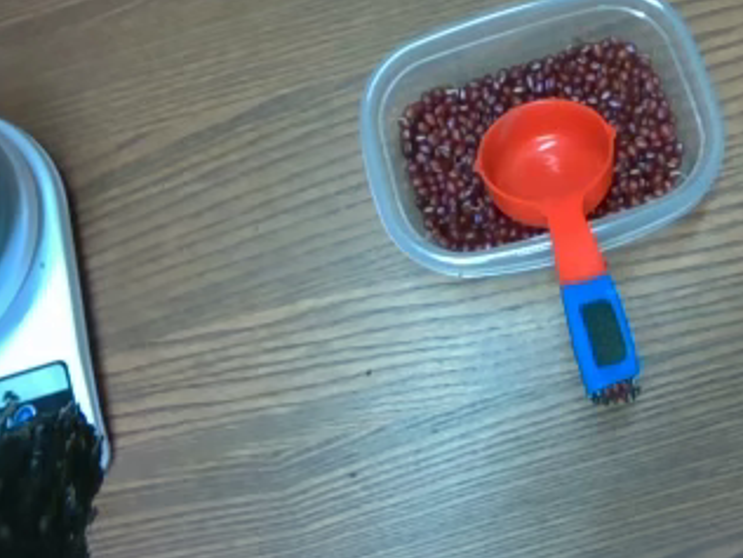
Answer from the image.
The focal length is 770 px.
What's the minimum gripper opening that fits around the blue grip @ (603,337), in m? ~0.023 m.
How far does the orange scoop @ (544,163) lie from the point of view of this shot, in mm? ~381 mm.
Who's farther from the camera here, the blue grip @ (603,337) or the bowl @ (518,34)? The bowl.
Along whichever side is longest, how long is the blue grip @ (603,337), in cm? ~4.1 cm.
